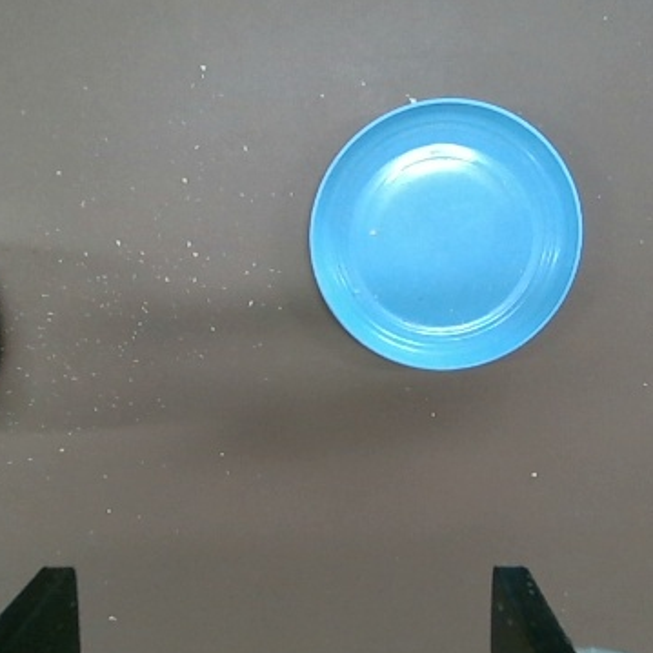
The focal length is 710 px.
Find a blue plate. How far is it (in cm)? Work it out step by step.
Location: (444, 226)
Edge pixels: (349, 331), (542, 138)
Size in the image = sqrt((542 - 349)**2 + (331 - 138)**2) = 273 px
Actual size ~ 19.6 cm
Depth = focal length * actual size / size in the image = 710 * 19.6 / 273 = 51.0 cm
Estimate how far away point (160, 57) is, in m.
0.512
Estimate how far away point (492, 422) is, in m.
0.571
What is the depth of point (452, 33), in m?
0.510
